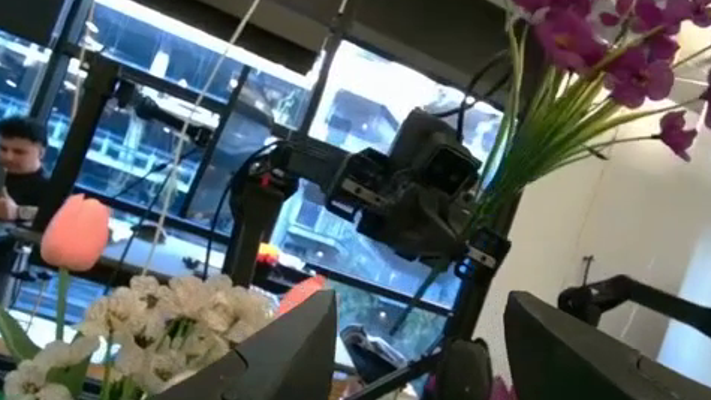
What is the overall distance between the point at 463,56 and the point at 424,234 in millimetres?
3409

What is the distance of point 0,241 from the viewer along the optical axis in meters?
2.109

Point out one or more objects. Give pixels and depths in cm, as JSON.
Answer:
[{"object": "seated person", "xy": [2, 156], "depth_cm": 233.7}]

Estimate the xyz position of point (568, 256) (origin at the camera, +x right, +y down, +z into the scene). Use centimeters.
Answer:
(151.5, 40.5, 335.4)

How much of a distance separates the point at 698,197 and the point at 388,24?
2550 millimetres

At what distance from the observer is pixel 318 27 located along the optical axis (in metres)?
3.426

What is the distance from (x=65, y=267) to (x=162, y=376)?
109 mm

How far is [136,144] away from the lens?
3.057 m

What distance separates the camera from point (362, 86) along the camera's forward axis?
3583 millimetres

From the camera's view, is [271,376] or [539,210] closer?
[271,376]

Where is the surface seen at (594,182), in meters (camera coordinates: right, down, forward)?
(1.691, -0.127, 3.339)

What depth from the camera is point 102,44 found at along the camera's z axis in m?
3.189

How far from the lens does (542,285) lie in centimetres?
336.0

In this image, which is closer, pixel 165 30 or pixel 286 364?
pixel 286 364

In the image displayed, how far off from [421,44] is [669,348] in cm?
264.7

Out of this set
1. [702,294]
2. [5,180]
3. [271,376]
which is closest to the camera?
[271,376]

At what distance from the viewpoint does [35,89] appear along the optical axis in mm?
3087

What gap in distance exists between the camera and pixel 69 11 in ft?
10.022
